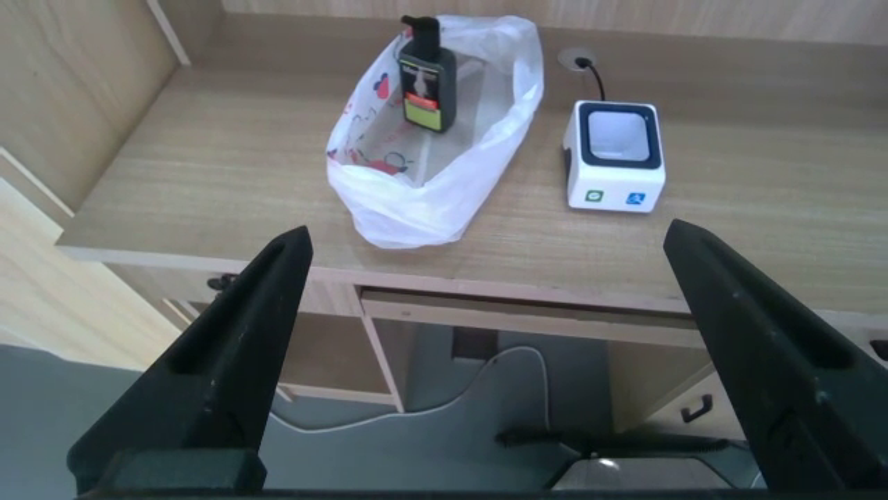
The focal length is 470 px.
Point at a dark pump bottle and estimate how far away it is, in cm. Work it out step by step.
Pixel: (426, 61)
Edge pixels: (400, 73), (455, 73)
Size in the image = 455 - 400 = 55 px
True size ≈ 6.6 cm
Distance from the camera = focal length * true size / size in the image = 470 * 6.6 / 55 = 56.4 cm
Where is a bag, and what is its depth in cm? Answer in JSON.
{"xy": [386, 186], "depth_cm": 43.2}
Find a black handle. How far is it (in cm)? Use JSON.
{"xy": [688, 417], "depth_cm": 82.5}
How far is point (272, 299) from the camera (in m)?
0.104
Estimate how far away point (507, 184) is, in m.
0.556
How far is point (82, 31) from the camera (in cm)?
54.3
